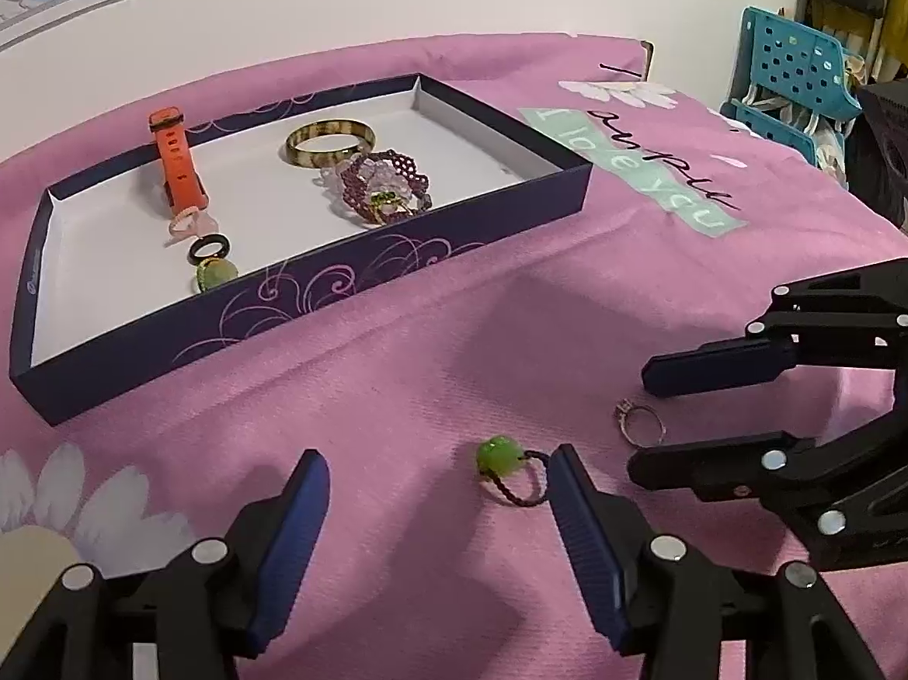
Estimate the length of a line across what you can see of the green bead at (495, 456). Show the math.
Actual span ≈ 1.5 cm
Endpoints: (476, 456), (523, 456)
Span in the image = 523 - 476 = 47 px
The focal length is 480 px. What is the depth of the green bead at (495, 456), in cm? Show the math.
Distance from the camera = focal length * actual span / span in the image = 480 * 1.5 / 47 = 15.3 cm
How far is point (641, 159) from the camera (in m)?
0.319
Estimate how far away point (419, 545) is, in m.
0.133
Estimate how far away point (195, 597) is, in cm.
6.2
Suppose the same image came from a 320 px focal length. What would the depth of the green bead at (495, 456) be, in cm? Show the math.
Distance from the camera = focal length * actual span / span in the image = 320 * 1.5 / 47 = 10.2 cm
